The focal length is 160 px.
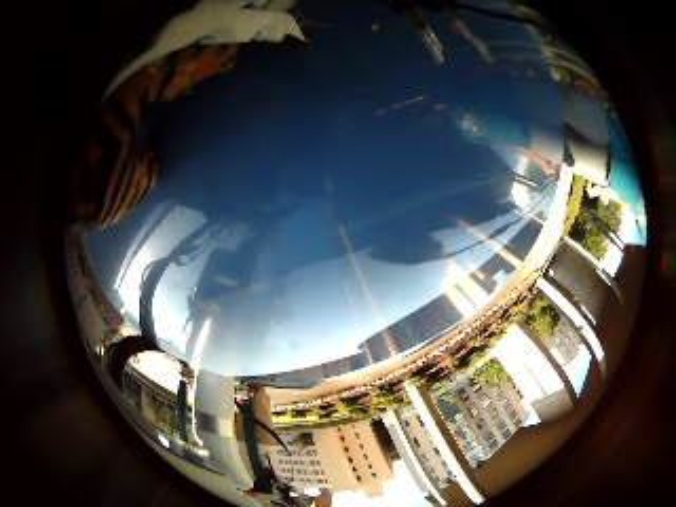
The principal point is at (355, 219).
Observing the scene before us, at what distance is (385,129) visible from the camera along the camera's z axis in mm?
72

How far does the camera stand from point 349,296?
0.401 ft

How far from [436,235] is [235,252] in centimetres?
14.1

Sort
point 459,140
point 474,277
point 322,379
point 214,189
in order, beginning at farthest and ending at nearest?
point 322,379 > point 474,277 > point 459,140 > point 214,189

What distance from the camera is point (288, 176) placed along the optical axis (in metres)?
0.071

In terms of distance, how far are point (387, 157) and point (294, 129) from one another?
0.161ft

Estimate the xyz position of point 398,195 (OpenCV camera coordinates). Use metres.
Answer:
(0.027, -0.024, 0.092)

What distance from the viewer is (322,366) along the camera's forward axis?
0.620 ft

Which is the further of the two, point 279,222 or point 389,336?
point 389,336

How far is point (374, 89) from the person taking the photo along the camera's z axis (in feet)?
0.199

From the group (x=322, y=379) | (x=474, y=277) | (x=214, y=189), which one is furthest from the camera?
(x=322, y=379)

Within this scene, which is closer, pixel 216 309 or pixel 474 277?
pixel 216 309

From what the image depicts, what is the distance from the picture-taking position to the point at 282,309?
0.109 meters

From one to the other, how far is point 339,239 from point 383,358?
26.0 cm

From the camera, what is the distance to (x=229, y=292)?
0.295 ft

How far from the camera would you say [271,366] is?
158 mm

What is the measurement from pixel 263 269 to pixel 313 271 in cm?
3.2

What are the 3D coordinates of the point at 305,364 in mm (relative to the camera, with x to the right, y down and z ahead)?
(-65, 176, 173)

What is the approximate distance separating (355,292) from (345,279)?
0.059 ft

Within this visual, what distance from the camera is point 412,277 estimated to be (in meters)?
0.133

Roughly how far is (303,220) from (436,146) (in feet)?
0.300

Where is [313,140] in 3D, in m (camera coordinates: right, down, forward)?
(-0.018, -0.044, 0.067)

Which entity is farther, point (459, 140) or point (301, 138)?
point (459, 140)
